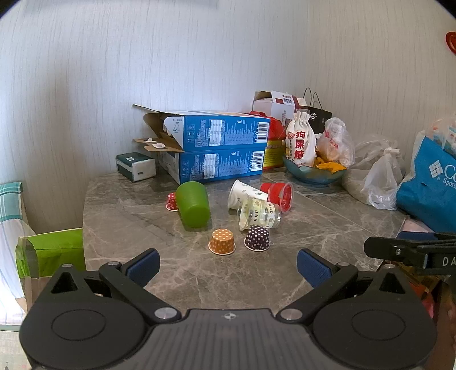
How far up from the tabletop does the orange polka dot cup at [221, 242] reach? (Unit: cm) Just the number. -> 2.9
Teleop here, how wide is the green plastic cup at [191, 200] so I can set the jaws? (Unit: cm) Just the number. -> 6.1
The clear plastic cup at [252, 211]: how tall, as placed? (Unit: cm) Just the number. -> 6.4
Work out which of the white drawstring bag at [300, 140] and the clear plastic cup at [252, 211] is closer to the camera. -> clear plastic cup
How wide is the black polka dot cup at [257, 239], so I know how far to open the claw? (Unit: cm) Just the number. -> 4.3
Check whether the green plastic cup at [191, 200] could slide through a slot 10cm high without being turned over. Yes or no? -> Yes.
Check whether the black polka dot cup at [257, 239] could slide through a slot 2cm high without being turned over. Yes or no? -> No.
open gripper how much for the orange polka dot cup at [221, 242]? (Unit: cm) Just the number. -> 4.2
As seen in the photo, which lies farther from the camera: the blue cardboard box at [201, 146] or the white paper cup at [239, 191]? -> blue cardboard box
